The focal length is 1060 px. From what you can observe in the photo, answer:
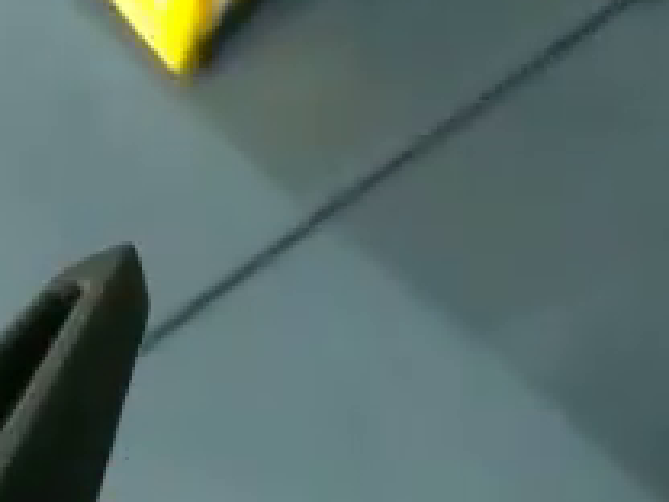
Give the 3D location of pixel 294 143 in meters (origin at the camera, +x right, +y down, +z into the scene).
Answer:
(-0.012, -0.036, 0.366)

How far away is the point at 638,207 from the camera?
0.323m

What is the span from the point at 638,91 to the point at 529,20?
2.13 inches

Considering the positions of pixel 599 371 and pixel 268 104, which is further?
pixel 268 104

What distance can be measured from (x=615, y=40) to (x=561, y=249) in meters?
0.099

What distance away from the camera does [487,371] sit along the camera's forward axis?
294 millimetres

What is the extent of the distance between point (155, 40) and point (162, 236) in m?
0.081

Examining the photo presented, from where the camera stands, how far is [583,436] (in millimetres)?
276

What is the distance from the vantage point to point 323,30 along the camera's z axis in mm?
401

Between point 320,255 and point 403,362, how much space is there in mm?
49

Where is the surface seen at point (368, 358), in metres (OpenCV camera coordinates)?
(0.011, 0.031, 0.303)

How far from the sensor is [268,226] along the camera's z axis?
0.343 metres

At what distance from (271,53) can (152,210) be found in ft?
0.266

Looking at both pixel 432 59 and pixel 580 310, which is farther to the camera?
pixel 432 59

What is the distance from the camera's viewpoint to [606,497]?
0.263 meters

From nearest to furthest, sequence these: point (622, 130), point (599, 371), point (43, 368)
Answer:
point (43, 368)
point (599, 371)
point (622, 130)

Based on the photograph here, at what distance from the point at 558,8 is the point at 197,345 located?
0.185m

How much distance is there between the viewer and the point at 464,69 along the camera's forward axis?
37.6 centimetres

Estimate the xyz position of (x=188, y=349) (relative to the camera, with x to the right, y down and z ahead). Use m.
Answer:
(-0.041, 0.029, 0.317)

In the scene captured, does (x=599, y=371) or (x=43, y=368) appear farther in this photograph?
(x=599, y=371)

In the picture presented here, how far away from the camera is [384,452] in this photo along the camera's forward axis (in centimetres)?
28.3

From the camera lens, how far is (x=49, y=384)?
0.100 m

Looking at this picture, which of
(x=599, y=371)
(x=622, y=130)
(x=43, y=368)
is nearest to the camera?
(x=43, y=368)
